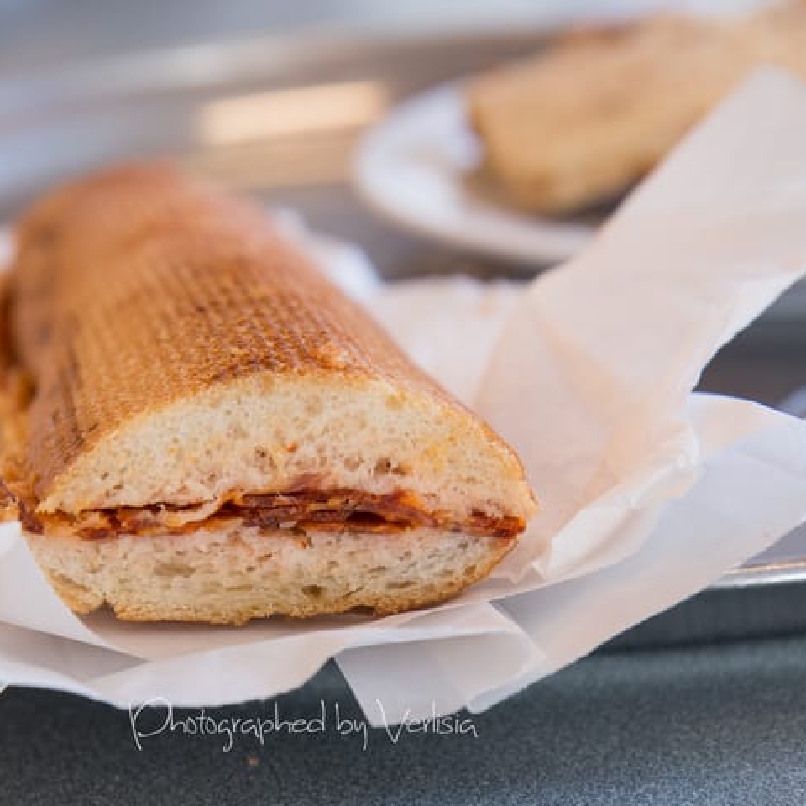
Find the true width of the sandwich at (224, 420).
3.3 inches
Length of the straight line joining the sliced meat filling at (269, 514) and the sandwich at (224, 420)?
0.6 inches
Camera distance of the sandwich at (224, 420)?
12.1 inches
